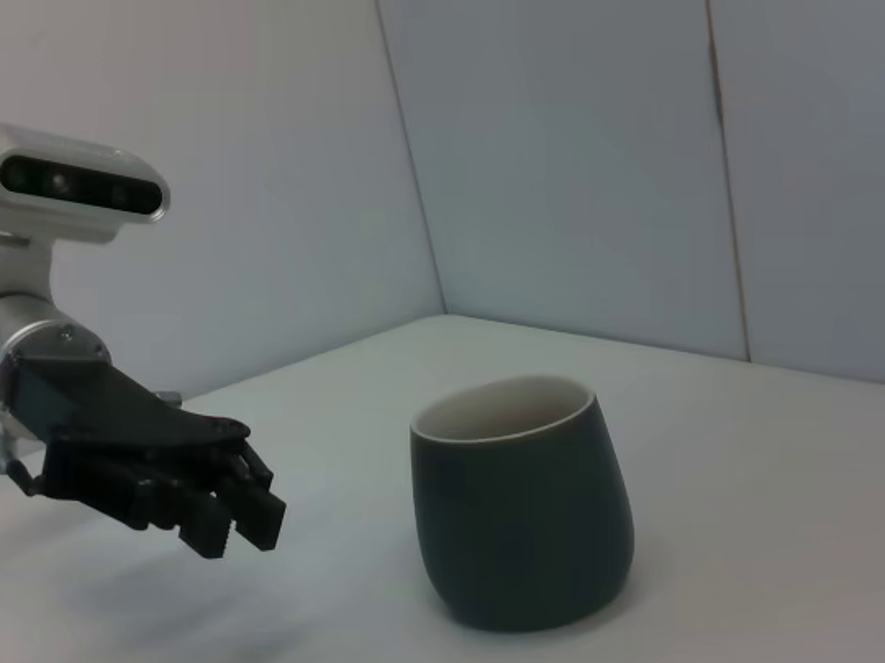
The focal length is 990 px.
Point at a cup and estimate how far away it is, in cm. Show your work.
Location: (521, 506)
Endpoints: (416, 524), (624, 486)
Span in pixels = √((624 − 416)² + (524 − 486)²) = 211 px
Physical span ≈ 9.3 cm
Distance from the camera = focal length × physical span / span in pixels = 990 × 9.3 / 211 = 43.6 cm
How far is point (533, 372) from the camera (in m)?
0.771
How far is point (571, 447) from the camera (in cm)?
41.4
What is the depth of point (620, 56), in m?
0.689
